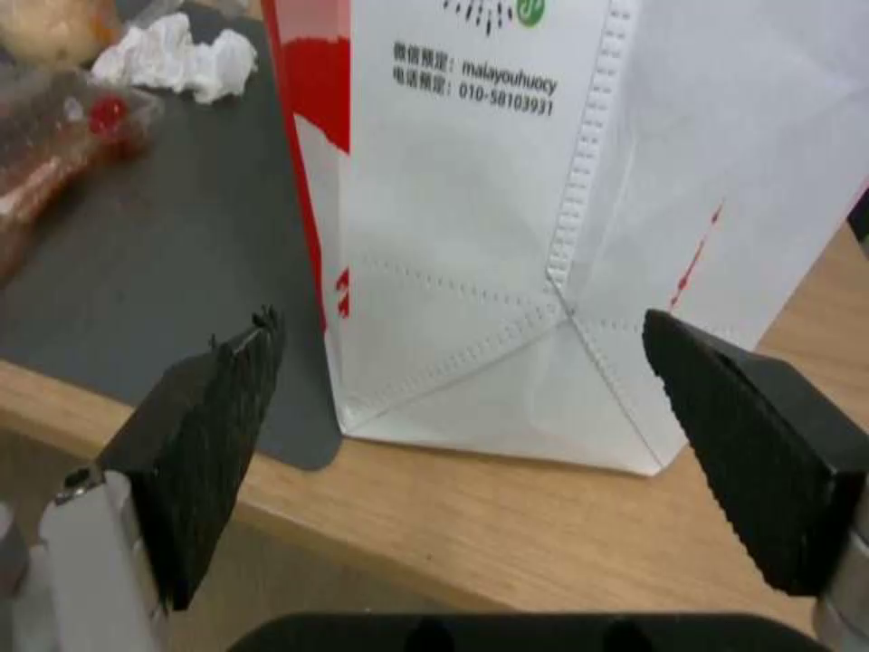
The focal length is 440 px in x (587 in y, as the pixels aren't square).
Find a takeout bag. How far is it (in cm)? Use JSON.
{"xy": [526, 173], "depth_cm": 16.8}
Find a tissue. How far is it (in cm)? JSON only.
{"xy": [155, 57], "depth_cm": 41.8}
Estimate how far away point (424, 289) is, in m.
0.200
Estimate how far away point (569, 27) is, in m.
0.144
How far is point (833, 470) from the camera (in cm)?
7.0
